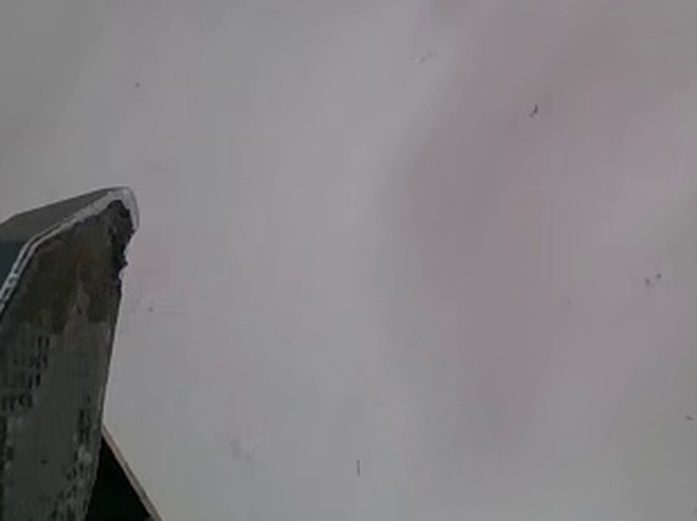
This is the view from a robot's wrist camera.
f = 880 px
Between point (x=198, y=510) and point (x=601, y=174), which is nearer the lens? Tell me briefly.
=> Point (x=601, y=174) is in front.
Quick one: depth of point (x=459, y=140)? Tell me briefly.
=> Close to 17.2 centimeters.
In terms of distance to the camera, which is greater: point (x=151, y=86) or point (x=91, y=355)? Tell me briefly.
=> Point (x=151, y=86) is further.
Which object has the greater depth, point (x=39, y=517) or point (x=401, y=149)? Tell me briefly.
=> The more distant is point (x=401, y=149).
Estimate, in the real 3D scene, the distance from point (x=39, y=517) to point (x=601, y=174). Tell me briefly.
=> Close to 11.2 centimeters.
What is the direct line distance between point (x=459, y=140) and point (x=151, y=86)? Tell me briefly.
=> Approximately 9.2 centimeters.
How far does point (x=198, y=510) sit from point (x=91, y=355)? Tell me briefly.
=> It comes to 11.1 centimeters.
